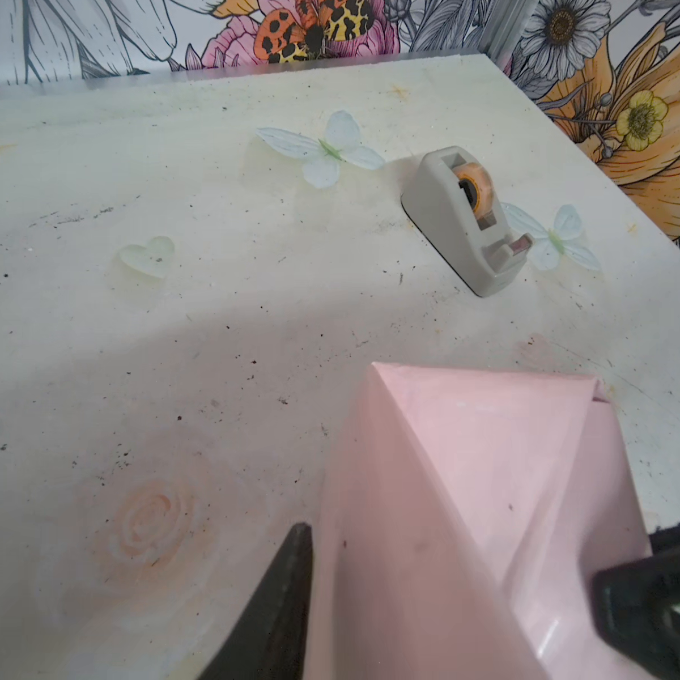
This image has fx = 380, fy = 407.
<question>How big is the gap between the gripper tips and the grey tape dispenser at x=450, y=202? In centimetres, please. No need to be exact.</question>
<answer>27</answer>
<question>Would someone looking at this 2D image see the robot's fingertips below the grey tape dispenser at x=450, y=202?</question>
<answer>yes</answer>
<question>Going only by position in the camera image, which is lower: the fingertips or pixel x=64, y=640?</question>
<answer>pixel x=64, y=640</answer>
